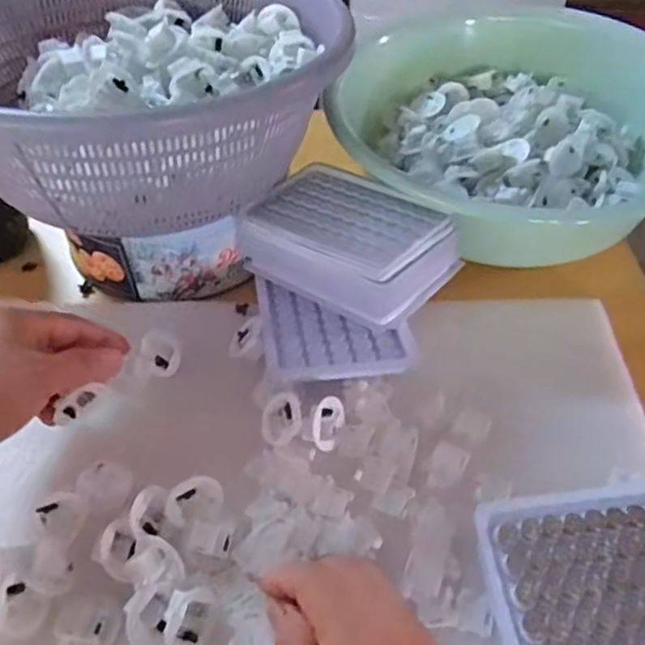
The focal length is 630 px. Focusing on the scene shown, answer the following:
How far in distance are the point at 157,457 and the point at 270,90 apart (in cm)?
23.2

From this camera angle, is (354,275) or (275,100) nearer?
(275,100)

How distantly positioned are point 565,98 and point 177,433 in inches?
17.82

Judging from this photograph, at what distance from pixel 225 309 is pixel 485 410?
0.198 metres

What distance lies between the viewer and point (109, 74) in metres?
0.420

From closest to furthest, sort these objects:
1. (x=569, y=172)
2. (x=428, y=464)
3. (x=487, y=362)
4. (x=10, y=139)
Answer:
(x=10, y=139), (x=428, y=464), (x=487, y=362), (x=569, y=172)

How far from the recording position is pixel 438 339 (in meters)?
0.442

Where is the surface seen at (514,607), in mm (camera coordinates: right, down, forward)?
(95, 141, 313)

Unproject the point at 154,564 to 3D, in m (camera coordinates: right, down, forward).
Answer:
(-0.086, 0.124, 0.325)

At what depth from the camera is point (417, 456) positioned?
0.388 meters

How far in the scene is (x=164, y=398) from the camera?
1.362 feet

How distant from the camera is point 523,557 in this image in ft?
1.065

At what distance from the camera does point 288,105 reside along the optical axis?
14.64 inches

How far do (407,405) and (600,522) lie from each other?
0.429 ft

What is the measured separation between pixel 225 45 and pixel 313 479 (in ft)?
1.034

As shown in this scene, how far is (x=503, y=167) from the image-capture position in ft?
1.650

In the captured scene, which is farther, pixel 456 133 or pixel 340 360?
pixel 456 133

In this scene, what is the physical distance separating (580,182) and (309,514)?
0.361 meters

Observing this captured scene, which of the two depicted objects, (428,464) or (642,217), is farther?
(642,217)

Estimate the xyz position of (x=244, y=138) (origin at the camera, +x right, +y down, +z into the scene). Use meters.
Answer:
(-0.045, -0.105, 0.361)

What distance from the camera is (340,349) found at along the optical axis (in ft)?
1.362

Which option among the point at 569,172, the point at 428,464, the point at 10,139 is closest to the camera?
the point at 10,139

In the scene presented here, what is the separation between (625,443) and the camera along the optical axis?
0.393m
